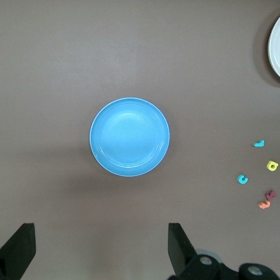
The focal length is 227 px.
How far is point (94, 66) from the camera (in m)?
0.543
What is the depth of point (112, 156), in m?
0.581
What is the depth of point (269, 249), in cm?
66.9
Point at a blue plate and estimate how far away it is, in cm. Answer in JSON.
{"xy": [129, 136], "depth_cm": 57.5}
